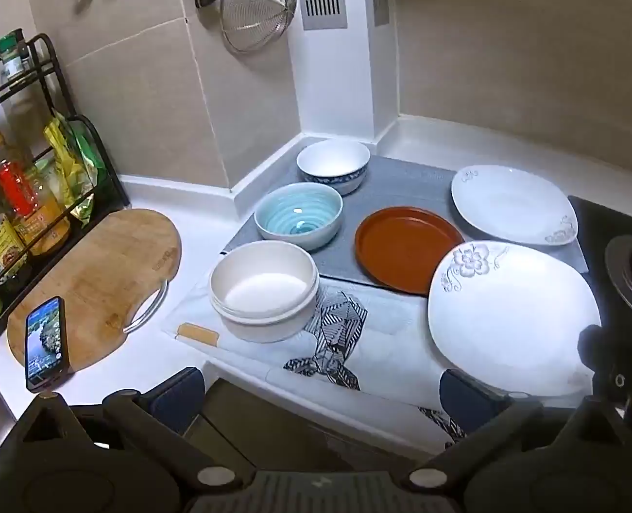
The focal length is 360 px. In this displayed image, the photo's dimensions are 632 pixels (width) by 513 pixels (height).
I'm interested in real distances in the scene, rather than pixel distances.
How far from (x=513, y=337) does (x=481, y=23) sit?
0.541 meters

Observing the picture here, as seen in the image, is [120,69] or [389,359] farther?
[120,69]

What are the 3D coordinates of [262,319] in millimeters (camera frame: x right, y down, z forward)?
(-55, 64, 363)

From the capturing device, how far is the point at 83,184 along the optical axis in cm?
58.7

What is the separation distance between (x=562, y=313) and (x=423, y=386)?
0.645 feet

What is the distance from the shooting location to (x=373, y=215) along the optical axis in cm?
49.0

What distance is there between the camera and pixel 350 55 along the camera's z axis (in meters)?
0.534

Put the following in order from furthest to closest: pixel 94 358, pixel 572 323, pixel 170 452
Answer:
pixel 94 358, pixel 572 323, pixel 170 452

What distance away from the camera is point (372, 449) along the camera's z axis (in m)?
0.310

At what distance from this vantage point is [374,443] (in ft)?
0.998

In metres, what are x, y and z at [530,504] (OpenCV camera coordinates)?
(0.036, 0.041, 0.042)

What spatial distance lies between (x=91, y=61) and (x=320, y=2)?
40.7cm

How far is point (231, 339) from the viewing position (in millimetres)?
391

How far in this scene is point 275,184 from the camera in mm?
618

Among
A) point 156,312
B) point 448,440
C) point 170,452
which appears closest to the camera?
point 170,452

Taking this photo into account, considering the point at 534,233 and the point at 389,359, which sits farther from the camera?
the point at 534,233

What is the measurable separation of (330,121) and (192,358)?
476 millimetres

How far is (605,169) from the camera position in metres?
0.527

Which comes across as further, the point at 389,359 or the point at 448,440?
the point at 389,359

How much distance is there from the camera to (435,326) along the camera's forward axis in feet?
1.149

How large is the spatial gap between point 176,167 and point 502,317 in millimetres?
540

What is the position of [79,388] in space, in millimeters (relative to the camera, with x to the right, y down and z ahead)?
(-304, 162, 367)

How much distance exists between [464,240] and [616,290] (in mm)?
242
